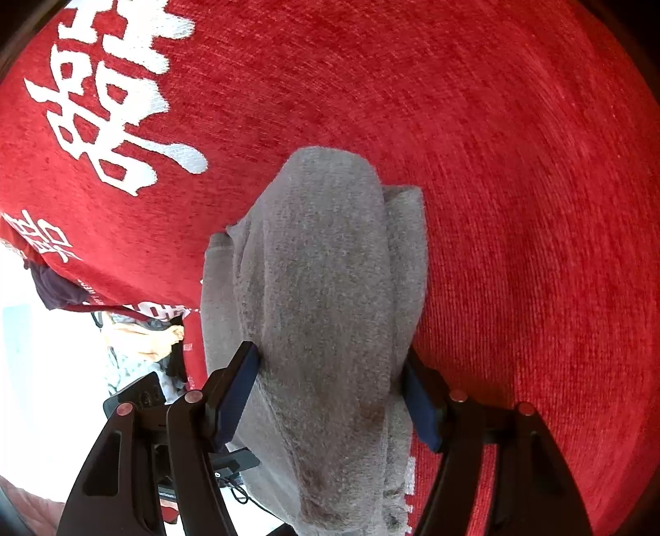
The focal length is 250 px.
Along the camera's viewing axis, the red blanket located at (515, 185) is 6.6 centimetres out.
In this image, the depth of pixel (538, 331) is roughly 6.1 centimetres.
Measured from the camera, pixel (361, 236) is 9.0 centimetres away.
The distance from pixel (312, 267) to the red blanket located at (515, 185) is 8.2 centimetres.
Pixel (242, 73) is at a depth of 7.7 centimetres.
Looking through the camera, pixel (185, 146) is about 11.2 centimetres away.
Seen from the camera, pixel (312, 267) lies at a depth of 9.4 centimetres.
Going straight from pixel (538, 331) to pixel (185, 146) covers 18.4 centimetres.
